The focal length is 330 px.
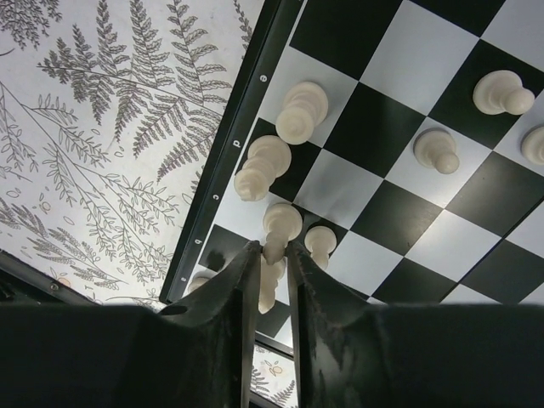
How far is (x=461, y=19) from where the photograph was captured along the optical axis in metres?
0.119

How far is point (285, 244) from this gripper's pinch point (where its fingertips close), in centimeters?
0.7

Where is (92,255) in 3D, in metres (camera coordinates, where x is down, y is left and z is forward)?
(0.033, 0.127, 0.230)

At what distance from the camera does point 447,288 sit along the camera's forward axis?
0.568 feet

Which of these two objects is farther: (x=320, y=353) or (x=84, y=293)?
(x=84, y=293)

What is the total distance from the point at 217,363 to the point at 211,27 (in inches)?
5.55

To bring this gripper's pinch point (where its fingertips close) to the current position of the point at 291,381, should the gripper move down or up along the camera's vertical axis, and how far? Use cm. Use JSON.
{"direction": "down", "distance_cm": 11.6}

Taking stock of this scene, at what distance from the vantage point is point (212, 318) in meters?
0.067

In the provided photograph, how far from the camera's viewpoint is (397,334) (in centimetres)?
3.3

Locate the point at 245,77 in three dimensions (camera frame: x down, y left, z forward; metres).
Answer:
(-0.056, 0.013, 0.142)

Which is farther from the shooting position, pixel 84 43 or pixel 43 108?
pixel 43 108

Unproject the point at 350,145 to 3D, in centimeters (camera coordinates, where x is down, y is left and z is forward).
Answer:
(-2.7, -3.3, 14.7)

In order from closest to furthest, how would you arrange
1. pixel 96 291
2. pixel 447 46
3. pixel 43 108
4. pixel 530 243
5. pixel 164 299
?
1. pixel 447 46
2. pixel 530 243
3. pixel 43 108
4. pixel 164 299
5. pixel 96 291

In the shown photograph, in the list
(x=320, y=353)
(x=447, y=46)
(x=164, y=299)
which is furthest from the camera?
(x=164, y=299)

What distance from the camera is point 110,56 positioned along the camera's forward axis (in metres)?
0.163

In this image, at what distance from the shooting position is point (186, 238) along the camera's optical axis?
0.618ft

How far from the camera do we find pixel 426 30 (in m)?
0.122

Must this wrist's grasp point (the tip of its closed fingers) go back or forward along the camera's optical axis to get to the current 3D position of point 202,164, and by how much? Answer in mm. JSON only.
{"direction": "forward", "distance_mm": 33}

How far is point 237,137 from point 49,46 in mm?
108

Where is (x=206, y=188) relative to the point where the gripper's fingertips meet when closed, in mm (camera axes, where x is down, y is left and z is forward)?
(-29, 33, 20)

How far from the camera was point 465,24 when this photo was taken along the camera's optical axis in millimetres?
119

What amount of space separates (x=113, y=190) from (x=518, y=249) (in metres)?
0.220

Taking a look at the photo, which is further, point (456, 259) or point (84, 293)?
point (84, 293)

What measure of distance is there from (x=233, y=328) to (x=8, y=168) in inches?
8.08

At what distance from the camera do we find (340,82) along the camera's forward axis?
0.135 meters

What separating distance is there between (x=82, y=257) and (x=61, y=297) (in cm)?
5.5

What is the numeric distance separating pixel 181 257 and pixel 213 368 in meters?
0.139
